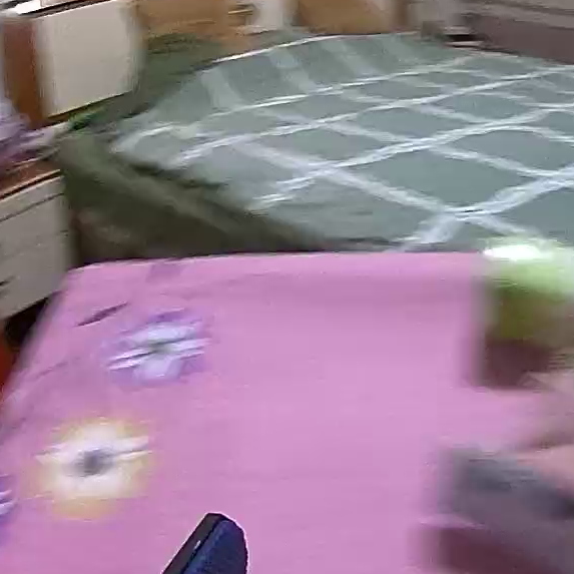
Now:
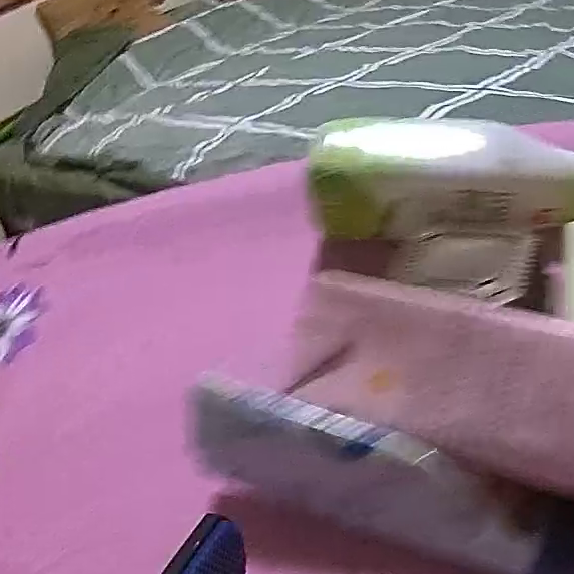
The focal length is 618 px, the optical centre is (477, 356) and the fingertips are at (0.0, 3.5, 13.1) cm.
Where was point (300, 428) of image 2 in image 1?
[537, 492]
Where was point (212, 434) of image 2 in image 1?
[454, 487]
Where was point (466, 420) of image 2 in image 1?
out of view
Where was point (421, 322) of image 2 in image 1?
out of view
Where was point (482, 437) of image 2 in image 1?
out of view
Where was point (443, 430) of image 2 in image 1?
out of view
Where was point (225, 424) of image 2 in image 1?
[475, 480]
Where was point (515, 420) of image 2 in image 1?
out of view
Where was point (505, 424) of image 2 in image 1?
out of view
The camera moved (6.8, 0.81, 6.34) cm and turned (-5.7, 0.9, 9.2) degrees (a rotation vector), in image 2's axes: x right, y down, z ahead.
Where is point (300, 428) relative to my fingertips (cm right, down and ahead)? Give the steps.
Match in image 1: (537, 492)
Lens distortion: small
Corrected for the turn = (537, 492) rotated by (5.7, -0.9, -9.2) degrees = (542, 419)
Shift in x = 542 - 300 = 242 px
Pixels from centre = 542 - 477 = 65 px
Depth = (focal length * move right - pixels from centre * move ahead) / shift = (618 * 6.8 - 65 * 6.34) / 242 = (4202.4 - 412.1) / 242 = 3790.3 / 242 = 15.7 cm
Right of the camera: about -4.7 cm
Down from the camera: about 1.9 cm
From the fingertips = (right, down, depth) - fingertips = (-4.7, 1.9, 15.7) - (0.0, 3.5, 13.1) = (-4.7, -1.6, 2.6) cm
Would closing now pinch that exact spot? no
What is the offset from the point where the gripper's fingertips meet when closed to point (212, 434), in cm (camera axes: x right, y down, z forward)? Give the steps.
Match in image 1: (454, 487)
Lens distortion: too large to triangulate
Estimated depth: about 16.8 cm
Right of the camera: about -7.7 cm
Down from the camera: about 2.3 cm
From the fingertips = (right, down, depth) - fingertips = (-7.7, 2.3, 16.8) - (0.0, 3.5, 13.1) = (-7.7, -1.2, 3.7) cm
Would closing now pinch that exact spot? no
